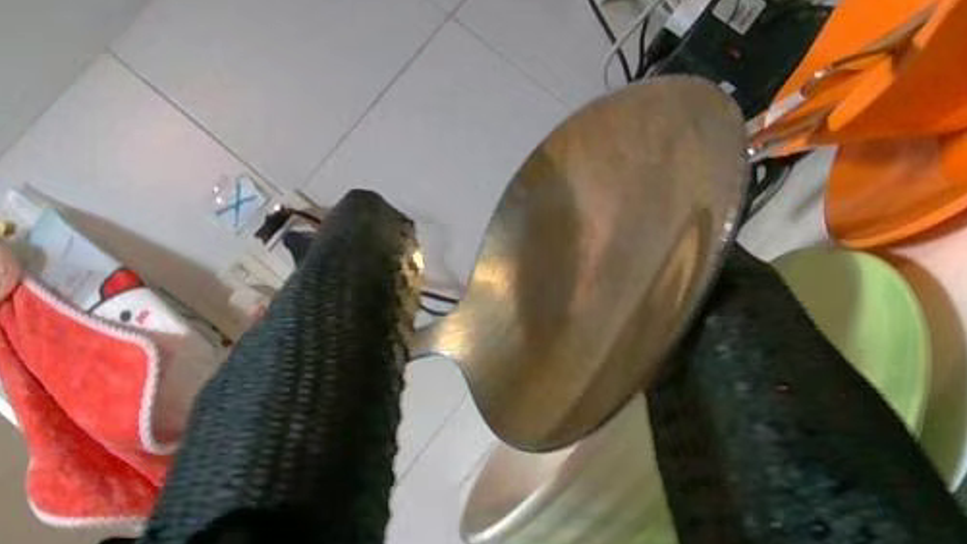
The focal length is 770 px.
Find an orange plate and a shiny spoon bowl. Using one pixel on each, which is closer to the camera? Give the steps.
Orange plate: pixel (892, 188), depth ≈ 33.9 cm
Shiny spoon bowl: pixel (614, 224), depth ≈ 9.5 cm
Depths: 9.5 < 33.9
Closer: shiny spoon bowl
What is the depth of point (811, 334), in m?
0.07
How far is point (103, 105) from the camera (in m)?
0.88
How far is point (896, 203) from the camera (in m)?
0.32
